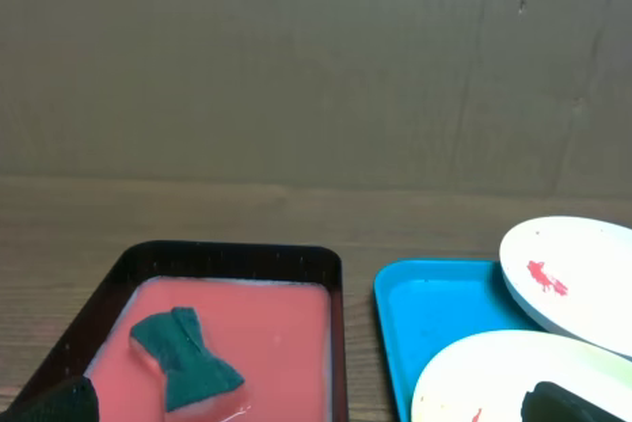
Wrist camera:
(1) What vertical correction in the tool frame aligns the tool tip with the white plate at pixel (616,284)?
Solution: 0.136 m down
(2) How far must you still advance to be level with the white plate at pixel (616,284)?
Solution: About 0.273 m
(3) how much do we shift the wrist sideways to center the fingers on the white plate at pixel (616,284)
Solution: 0.278 m right
